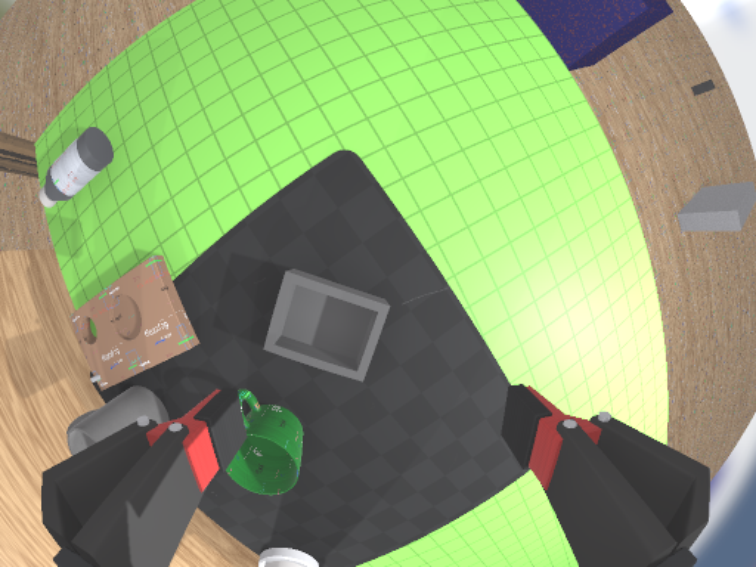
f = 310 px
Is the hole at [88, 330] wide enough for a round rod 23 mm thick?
yes
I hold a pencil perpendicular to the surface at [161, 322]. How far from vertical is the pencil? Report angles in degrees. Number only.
0
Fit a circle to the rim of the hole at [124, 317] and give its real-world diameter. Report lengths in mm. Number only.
50
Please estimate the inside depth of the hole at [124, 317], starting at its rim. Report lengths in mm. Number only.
7
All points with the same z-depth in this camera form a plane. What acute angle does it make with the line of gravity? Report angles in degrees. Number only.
83
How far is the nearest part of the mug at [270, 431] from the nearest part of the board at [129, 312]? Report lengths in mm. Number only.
63
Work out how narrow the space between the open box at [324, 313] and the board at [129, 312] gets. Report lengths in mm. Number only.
83
